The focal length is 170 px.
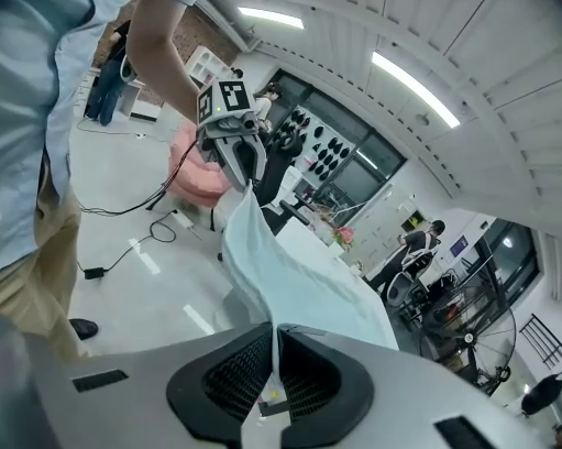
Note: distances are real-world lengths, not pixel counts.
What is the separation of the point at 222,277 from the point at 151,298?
533 mm

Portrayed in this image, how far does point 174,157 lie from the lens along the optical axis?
1.054 meters

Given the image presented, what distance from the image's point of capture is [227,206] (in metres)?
2.004

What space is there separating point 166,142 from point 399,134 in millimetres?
4203

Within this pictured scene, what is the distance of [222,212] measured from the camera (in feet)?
6.015

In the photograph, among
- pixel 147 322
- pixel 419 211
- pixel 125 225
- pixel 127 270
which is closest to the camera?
pixel 147 322

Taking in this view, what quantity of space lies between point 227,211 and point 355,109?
10.874 ft

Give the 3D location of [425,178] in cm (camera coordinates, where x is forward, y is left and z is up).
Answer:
(265.3, -277.9, 95.1)

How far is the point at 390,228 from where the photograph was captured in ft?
8.724

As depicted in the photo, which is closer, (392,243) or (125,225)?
(125,225)

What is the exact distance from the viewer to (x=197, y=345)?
0.218ft

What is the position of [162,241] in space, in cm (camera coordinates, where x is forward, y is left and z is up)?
(104.2, 85.6, -10.6)

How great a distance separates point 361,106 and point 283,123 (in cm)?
172.2

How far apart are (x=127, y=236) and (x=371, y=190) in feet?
12.735

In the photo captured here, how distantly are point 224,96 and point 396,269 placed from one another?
2.495 meters

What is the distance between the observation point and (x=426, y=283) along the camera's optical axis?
2820mm

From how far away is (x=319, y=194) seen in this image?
3623 mm

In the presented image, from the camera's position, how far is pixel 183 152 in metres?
1.138

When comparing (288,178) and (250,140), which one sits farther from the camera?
(288,178)

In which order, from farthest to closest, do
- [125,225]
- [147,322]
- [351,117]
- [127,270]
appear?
[351,117] → [125,225] → [127,270] → [147,322]

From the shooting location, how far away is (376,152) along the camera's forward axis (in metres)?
3.158

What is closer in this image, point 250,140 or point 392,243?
point 250,140

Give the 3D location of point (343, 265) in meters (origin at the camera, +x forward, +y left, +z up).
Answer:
(0.793, -0.317, -0.203)
